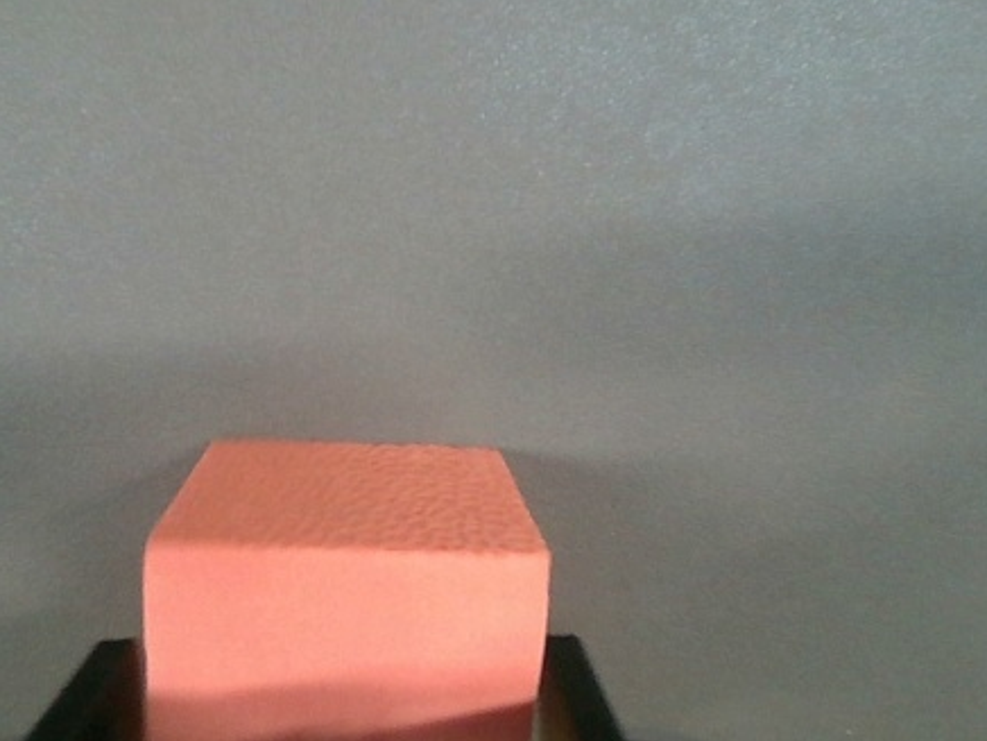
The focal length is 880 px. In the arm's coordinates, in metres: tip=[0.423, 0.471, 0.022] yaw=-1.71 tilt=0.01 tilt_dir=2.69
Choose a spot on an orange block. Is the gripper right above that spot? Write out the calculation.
Orange block: pixel (342, 651)
Where the gripper would land: (341, 664)
Gap right in the picture ≈ 0.002 m
Gap up in the picture ≈ 0.019 m
Picture right, in the arm's axes = (cos(yaw), sin(yaw)) = (cos(-1.71), sin(-1.71)) = (-0.139, -0.990)
Picture up, in the arm's axes = (-sin(yaw), cos(yaw)) = (0.990, -0.139)
Move = gap right × picture right + gap up × picture up = 0.002 × (-0.139, -0.990) + 0.019 × (0.990, -0.139) = (0.019, -0.005) m
New position = tip + move = (0.423, 0.471) + (0.019, -0.005) = (0.442, 0.466) m
Distance to move = √(0.019² + (-0.005)²) = 0.01965 m
Lined up (within 0.02 m)? 0.01965 < 0.02, so yes
